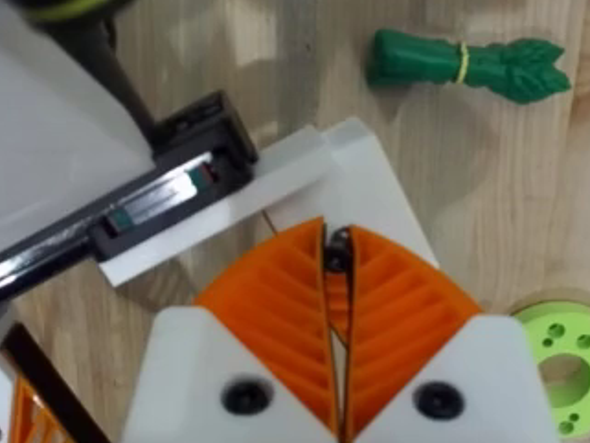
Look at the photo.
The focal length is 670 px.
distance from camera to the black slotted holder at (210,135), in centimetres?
18 cm
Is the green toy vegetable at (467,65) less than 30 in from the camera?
Yes
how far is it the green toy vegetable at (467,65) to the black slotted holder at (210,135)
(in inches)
8 in
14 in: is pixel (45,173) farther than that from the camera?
No
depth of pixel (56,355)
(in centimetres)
42 cm
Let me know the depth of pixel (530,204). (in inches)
15 in
